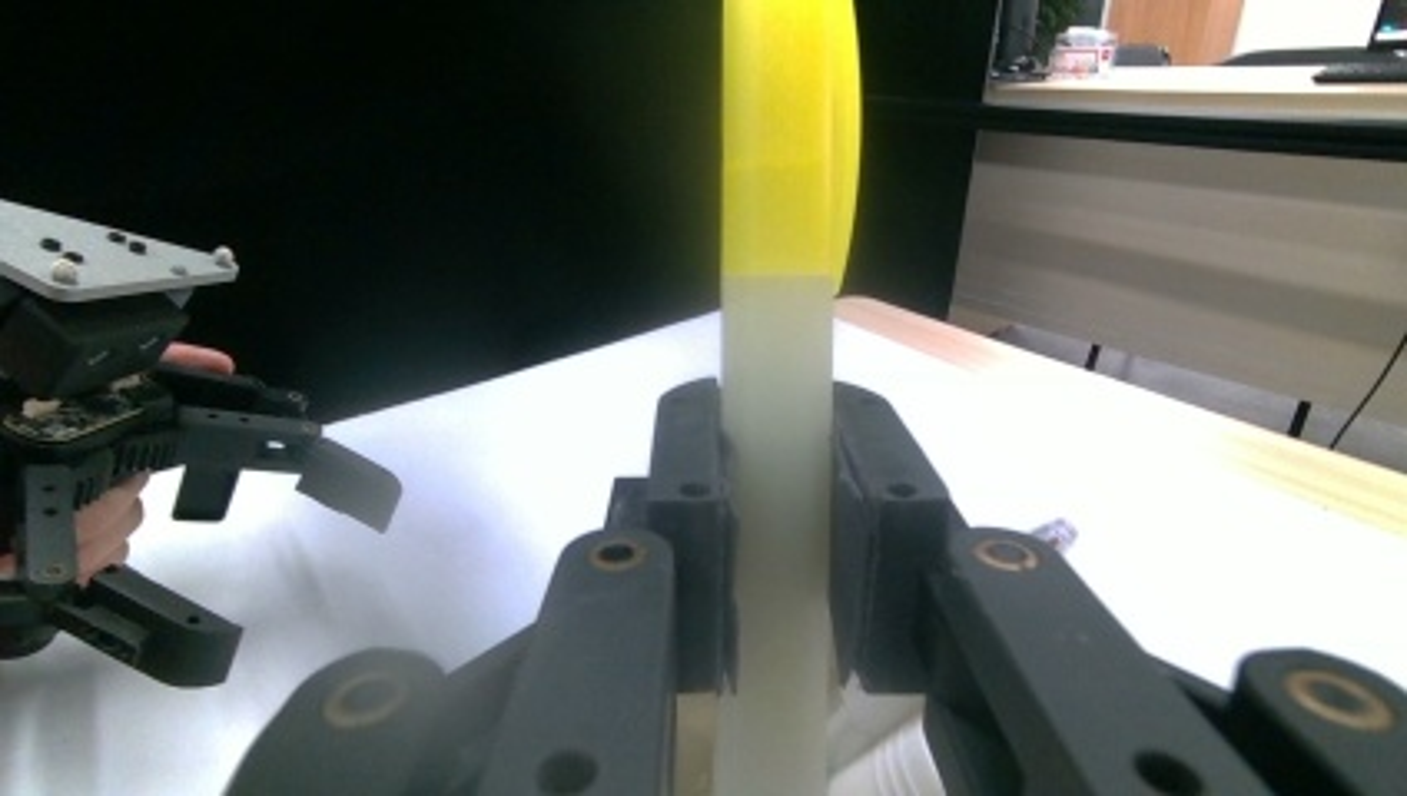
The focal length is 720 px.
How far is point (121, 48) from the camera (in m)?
0.546
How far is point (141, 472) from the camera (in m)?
0.258
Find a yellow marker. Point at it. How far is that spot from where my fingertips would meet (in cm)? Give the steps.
Where the fingertips would meet: pixel (759, 439), depth: about 11.2 cm
Yellow marker: pixel (788, 38), depth: about 8.5 cm
Forward = object depth - fingertip depth = 8.5 - 11.2 = -2.7 cm
Right of the fingertips: about 0.1 cm
Down from the fingertips: about -4.9 cm
Total distance = sqrt(forward^2 + right^2 + down^2) = sqrt((-2.7)^2 + 0.1^2 + (-4.9)^2) = 5.6 cm
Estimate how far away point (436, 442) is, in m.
0.428
